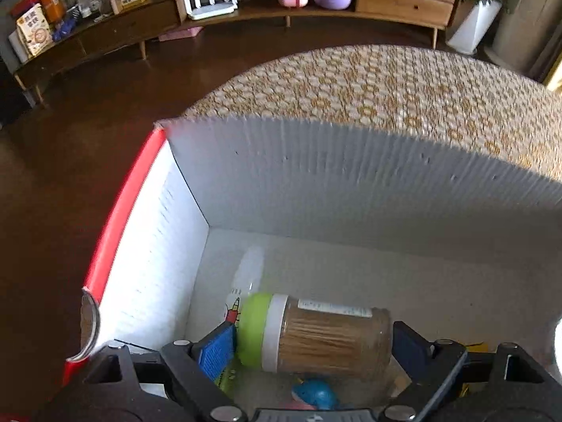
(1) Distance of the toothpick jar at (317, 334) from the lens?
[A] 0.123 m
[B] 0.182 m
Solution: A
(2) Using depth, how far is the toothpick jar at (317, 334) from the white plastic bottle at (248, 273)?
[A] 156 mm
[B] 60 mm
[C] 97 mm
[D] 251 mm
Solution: C
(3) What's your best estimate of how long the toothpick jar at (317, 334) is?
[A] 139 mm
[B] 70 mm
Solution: B
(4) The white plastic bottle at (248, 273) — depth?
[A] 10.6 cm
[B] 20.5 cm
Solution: B
